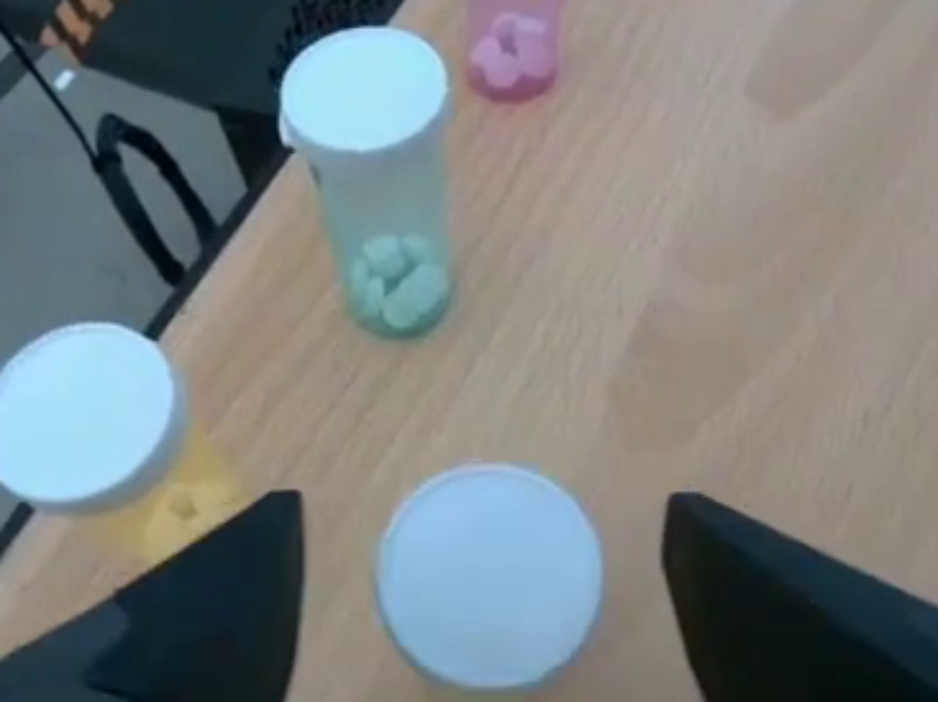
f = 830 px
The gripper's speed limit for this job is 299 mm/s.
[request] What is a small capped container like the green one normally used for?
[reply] Holding pills or tablets
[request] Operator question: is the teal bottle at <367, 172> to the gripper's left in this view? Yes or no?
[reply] yes
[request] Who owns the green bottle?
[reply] I can't tell who owns it from the photo.
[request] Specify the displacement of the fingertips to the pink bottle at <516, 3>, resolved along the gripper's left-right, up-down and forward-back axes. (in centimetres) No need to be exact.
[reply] right 1 centimeter, up 8 centimeters, forward 11 centimeters
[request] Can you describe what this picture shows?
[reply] Several small coloured bottles, at least three with white caps, stand on a wood-grain table, with dark gripper fingers at the bottom edge.
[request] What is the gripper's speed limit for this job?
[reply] 299 mm/s
